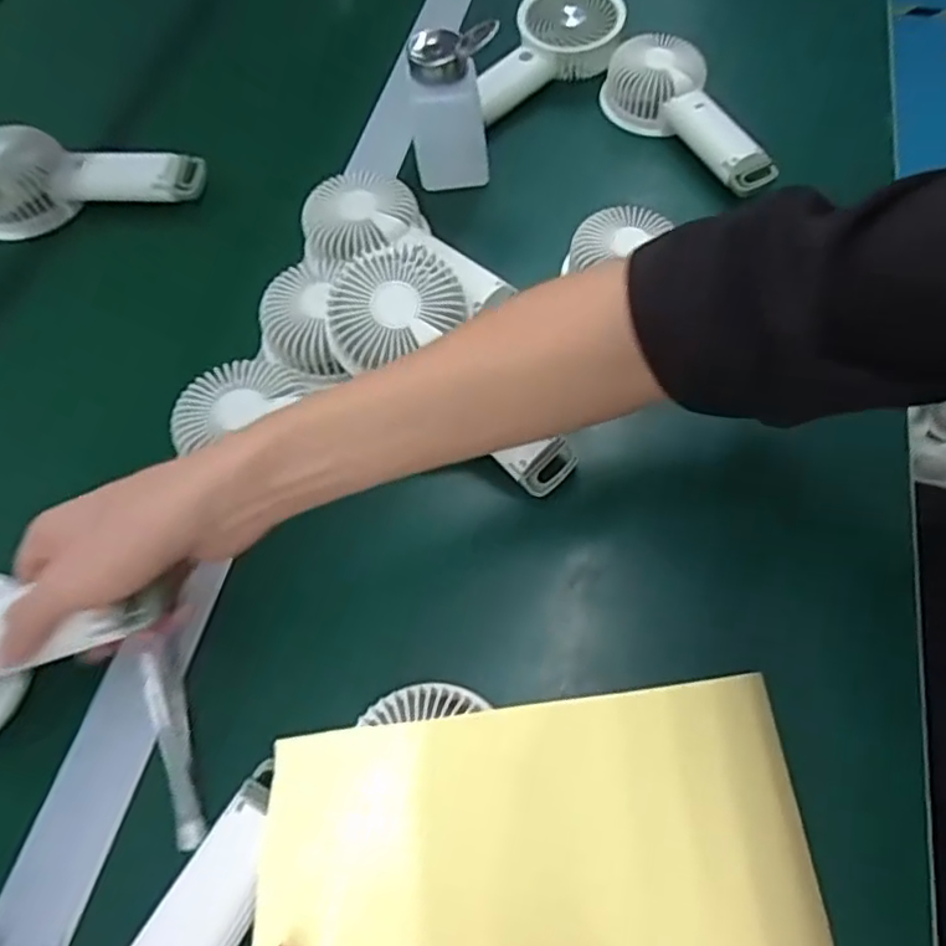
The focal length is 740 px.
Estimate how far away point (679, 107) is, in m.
0.58
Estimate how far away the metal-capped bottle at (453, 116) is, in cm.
54.4
